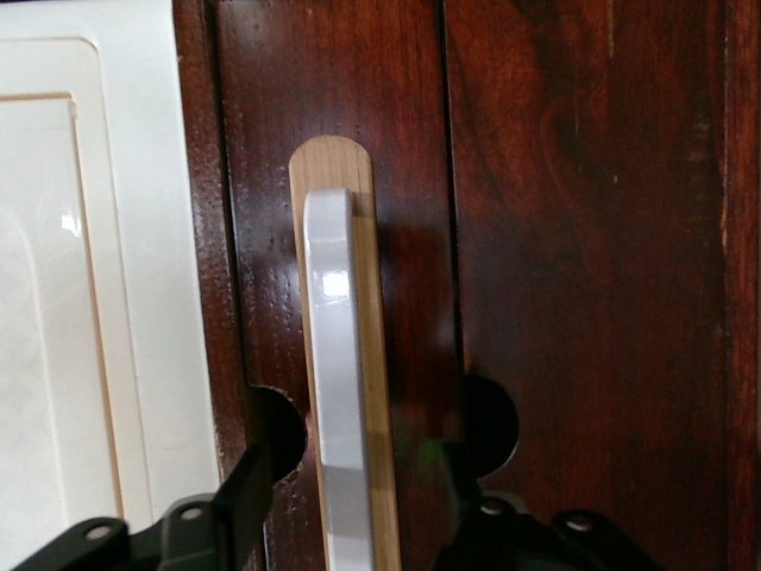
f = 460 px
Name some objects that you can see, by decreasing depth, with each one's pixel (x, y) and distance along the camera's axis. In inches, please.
- white panel door: [105, 407]; 6.9 in
- dark brown wooden cabinet: [566, 190]; 6.3 in
- white door handle: [343, 458]; 5.6 in

